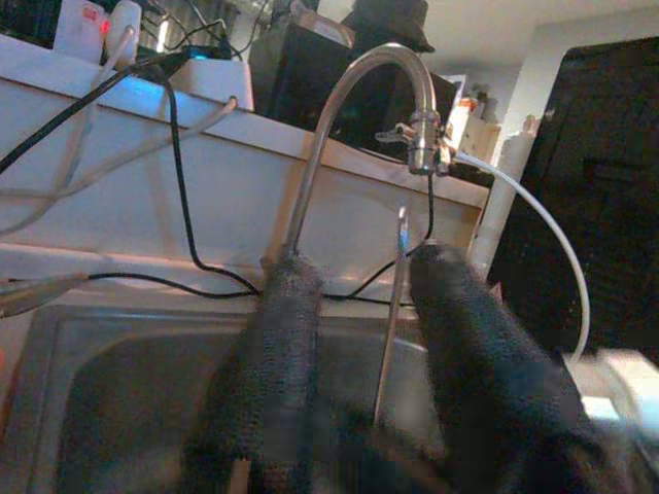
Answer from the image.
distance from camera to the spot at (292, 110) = 23.3 inches
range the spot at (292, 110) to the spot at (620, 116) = 16.4 inches
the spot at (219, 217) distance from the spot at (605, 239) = 18.4 inches
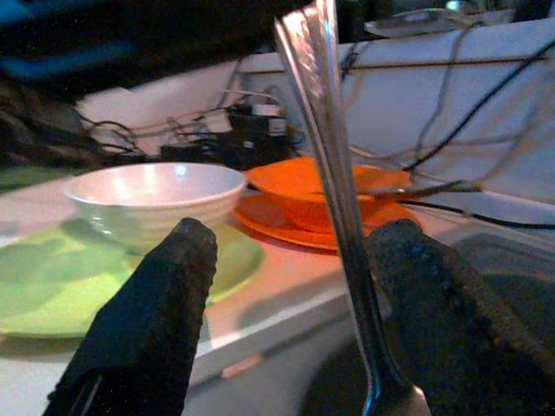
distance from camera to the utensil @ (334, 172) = 3.4 inches
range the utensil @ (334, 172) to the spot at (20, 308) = 10.1 inches
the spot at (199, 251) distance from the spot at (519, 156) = 17.4 inches
